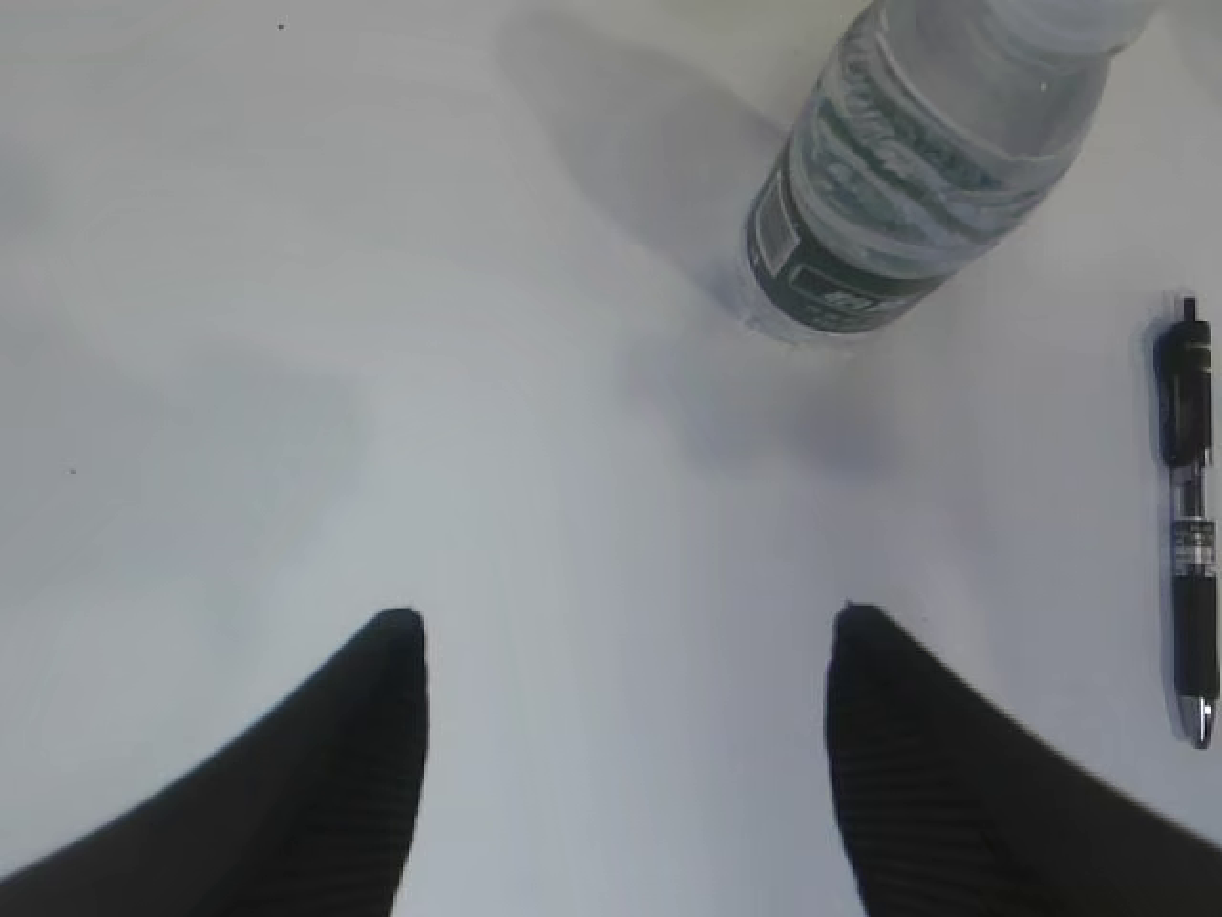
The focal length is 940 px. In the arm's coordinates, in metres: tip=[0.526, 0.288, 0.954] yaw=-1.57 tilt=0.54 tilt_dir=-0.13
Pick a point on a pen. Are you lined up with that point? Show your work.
Pen: pixel (1180, 352)
Where the gripper would land: (577, 620)
Gap right in the image ~ 0.191 m
Gap up in the image ~ 0.086 m
Image right, in the arm's axes = (cos(yaw), sin(yaw)) = (cos(-1.57), sin(-1.57)) = (0.001, -1.000)
Image up, in the arm's axes = (-sin(yaw), cos(yaw)) = (1.000, 0.001)
Move = gap right * image right + gap up * image up = 0.191 * (0.001, -1.000) + 0.086 * (1.000, 0.001) = (0.086, -0.191) m
New position = tip + move = (0.526, 0.288) + (0.086, -0.191) = (0.612, 0.097) m
Distance to move = sqrt(0.086**2 + (-0.191)**2) = 0.209 m
Lined up (within 0.02 m)? 0.209 >= 0.02, so no
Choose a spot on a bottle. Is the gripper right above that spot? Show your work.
Bottle: pixel (948, 113)
Where the gripper would land: (577, 620)
Gap right in the image ~ 0.064 m
Gap up in the image ~ 0.101 m
Image right, in the arm's axes = (cos(yaw), sin(yaw)) = (cos(-1.57), sin(-1.57)) = (0.001, -1.000)
Image up, in the arm's axes = (-sin(yaw), cos(yaw)) = (1.000, 0.001)
Move = gap right * image right + gap up * image up = 0.064 * (0.001, -1.000) + 0.101 * (1.000, 0.001) = (0.101, -0.064) m
New position = tip + move = (0.526, 0.288) + (0.101, -0.064) = (0.627, 0.224) m
Distance to move = sqrt(0.101**2 + (-0.064)**2) = 0.120 m
Lined up (within 0.02 m)? 0.120 >= 0.02, so no
